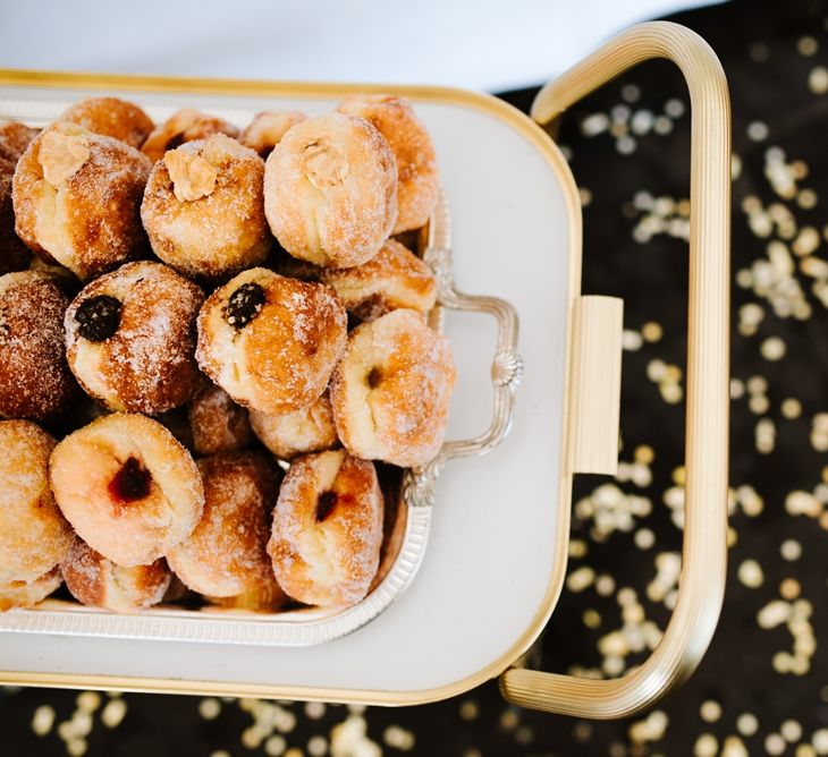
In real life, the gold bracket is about 35 cm long.
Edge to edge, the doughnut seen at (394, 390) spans 8 cm.
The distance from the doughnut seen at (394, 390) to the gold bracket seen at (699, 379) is 15 cm.
